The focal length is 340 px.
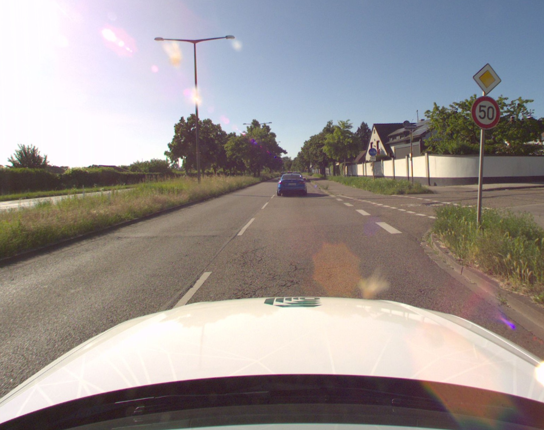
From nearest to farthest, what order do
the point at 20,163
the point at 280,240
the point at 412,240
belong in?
the point at 412,240 → the point at 280,240 → the point at 20,163

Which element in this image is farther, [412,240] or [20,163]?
[20,163]

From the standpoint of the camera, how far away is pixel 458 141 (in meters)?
21.2

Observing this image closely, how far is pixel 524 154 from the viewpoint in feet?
55.5

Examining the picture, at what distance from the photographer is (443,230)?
5.85m

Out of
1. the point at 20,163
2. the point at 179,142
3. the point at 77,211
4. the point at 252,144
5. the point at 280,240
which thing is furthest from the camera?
the point at 179,142

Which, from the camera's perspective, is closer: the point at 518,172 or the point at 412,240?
the point at 412,240

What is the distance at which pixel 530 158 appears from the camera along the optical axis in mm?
16883

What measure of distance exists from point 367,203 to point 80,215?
10.5 meters

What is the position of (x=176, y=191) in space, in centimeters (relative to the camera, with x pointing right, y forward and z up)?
(-497, 1810, 129)

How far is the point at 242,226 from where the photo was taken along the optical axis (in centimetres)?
952

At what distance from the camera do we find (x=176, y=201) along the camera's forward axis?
15780 millimetres

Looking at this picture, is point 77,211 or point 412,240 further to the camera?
point 77,211

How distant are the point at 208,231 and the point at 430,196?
34.9ft

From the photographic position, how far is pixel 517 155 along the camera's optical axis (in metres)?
17.0

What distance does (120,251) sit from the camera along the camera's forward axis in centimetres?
705

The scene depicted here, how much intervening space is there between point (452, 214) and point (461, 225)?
1209mm

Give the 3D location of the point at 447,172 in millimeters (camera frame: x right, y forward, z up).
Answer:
(10485, 19600, 2514)

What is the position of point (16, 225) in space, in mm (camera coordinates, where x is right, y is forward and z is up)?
(-5303, 7428, -171)

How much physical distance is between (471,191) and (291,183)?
953 centimetres

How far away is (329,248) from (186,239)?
3.31 metres

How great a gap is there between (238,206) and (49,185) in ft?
111

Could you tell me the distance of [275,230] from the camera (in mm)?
8590
